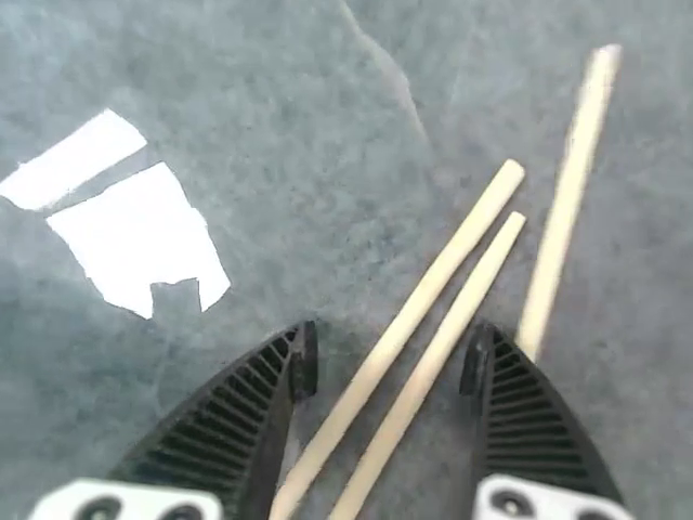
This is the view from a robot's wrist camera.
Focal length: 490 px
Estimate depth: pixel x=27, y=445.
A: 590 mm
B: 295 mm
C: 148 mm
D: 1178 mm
C: 148 mm
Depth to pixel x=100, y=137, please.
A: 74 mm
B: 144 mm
B: 144 mm
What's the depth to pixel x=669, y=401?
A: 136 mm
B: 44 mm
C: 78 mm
A: 136 mm
